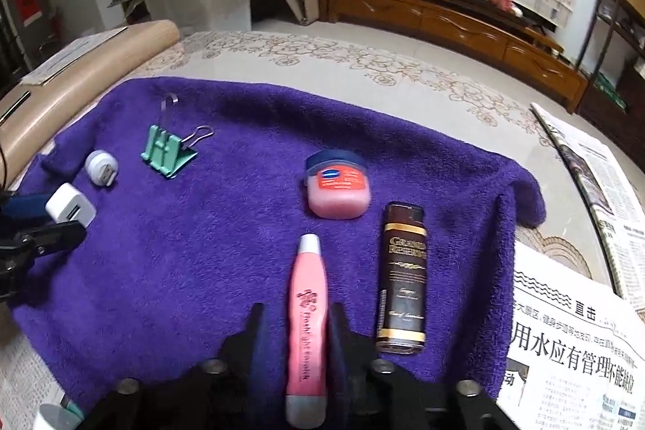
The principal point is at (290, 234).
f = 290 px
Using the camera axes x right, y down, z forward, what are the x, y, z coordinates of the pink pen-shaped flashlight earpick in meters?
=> (0.003, 0.059, 0.101)
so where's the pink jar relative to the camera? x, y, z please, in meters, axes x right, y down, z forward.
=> (0.021, -0.023, 0.143)
